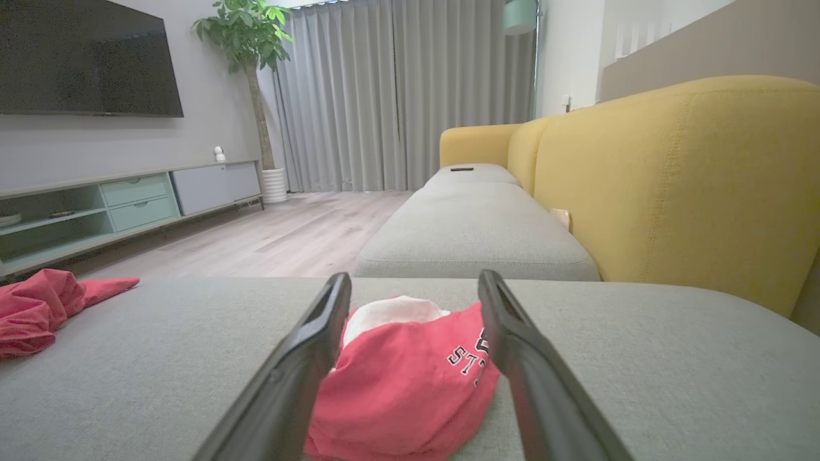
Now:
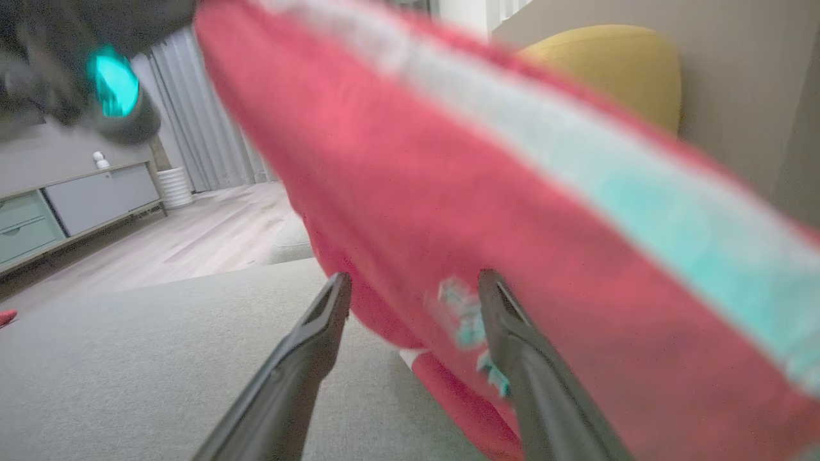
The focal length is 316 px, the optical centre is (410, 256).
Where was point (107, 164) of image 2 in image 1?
[224, 158]
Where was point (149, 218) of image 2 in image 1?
[248, 209]
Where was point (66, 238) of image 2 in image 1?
[181, 216]
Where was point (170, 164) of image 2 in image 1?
[274, 164]
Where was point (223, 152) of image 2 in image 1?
[320, 159]
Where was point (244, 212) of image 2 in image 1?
[328, 217]
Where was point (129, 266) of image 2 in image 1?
[226, 249]
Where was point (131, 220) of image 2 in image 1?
[234, 209]
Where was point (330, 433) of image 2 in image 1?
out of view
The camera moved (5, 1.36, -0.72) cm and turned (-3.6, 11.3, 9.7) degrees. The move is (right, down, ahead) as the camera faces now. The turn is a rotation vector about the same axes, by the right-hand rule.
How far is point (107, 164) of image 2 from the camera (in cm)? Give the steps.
Match in image 1: (224, 158)
Lens distortion: too large to triangulate
Estimated depth ≈ 260.1 cm
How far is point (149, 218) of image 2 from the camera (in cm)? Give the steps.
Match in image 1: (248, 209)
Lens distortion: small
Without the rotation = (248, 209) rotated by (3.6, -11.3, -9.7) degrees = (149, 219)
Shift in y = 219 - 218 = 1 px, too small to triangulate
Estimated depth ≈ 280.6 cm
